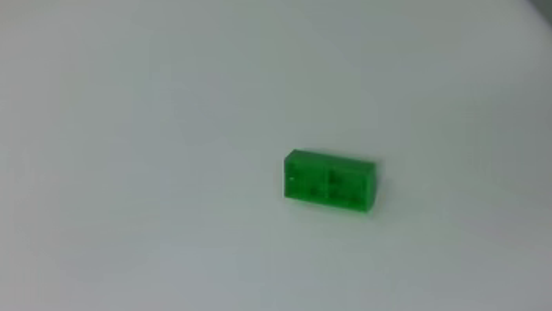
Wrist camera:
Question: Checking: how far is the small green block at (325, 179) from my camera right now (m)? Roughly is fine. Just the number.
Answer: 0.33

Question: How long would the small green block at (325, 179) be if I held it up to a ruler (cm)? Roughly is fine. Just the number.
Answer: 3

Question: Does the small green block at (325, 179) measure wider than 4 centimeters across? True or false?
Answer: false

